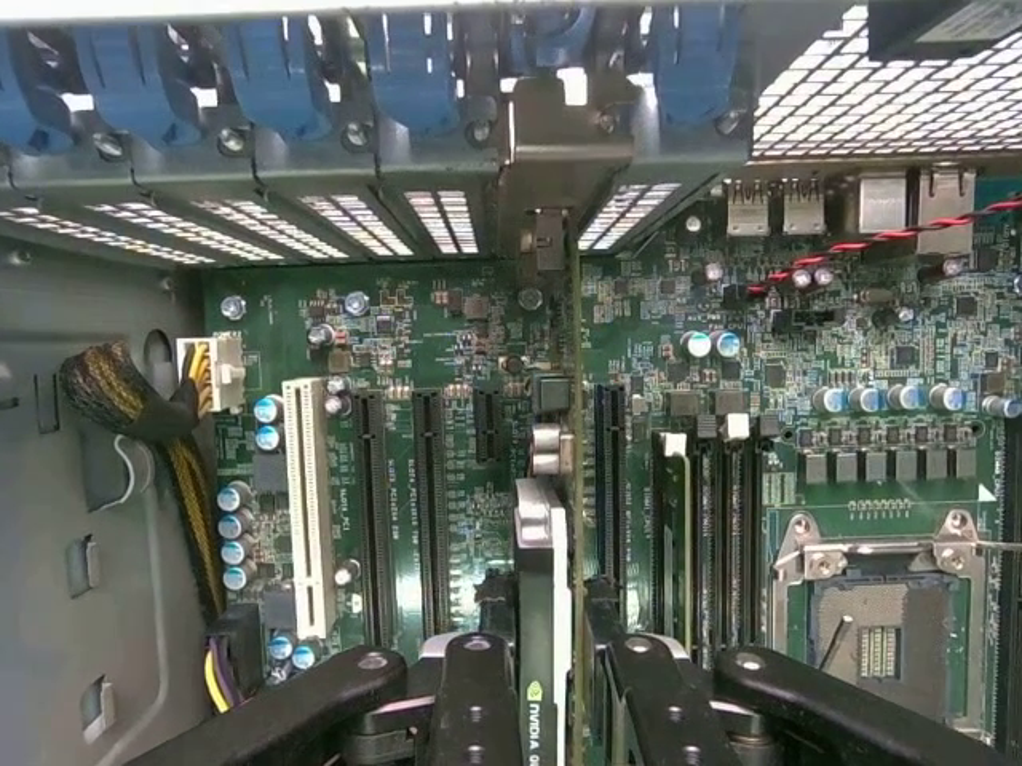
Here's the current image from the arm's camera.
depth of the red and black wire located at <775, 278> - 186 mm
